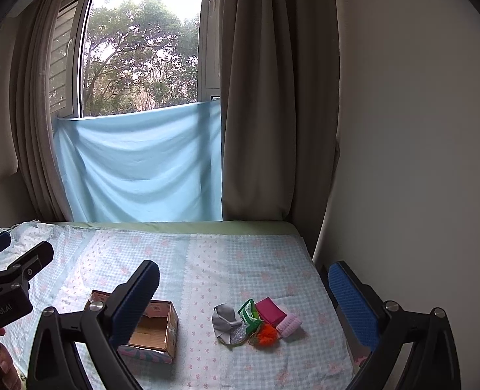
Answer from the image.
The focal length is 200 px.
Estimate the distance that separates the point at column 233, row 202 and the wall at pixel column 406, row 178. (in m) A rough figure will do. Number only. 0.82
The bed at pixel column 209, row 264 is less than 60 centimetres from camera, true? No
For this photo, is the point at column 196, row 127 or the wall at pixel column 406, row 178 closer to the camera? wall at pixel column 406, row 178
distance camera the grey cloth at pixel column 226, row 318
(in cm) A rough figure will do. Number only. 53
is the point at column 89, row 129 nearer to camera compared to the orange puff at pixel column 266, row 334 No
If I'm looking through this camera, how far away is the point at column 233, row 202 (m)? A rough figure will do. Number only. 1.06
